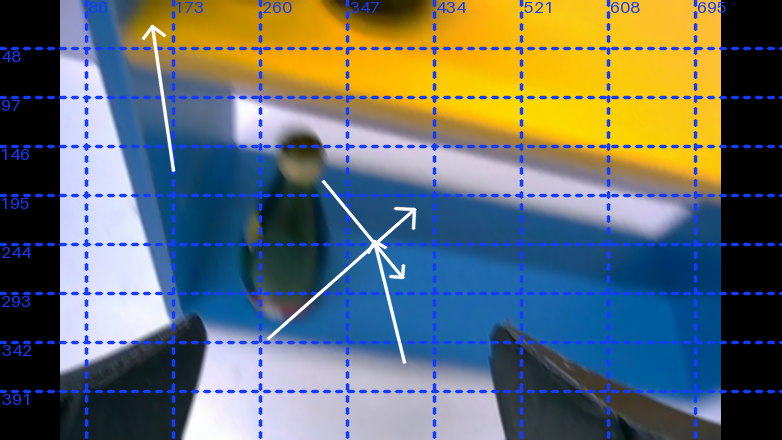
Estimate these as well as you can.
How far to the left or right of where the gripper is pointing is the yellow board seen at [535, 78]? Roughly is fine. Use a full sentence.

Laterally, the yellow board seen at [535, 78] lies away from the gripper tips by 3 in to the right.

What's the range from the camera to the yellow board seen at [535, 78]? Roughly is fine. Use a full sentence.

The yellow board seen at [535, 78] lies at roughly 9 in from the camera.

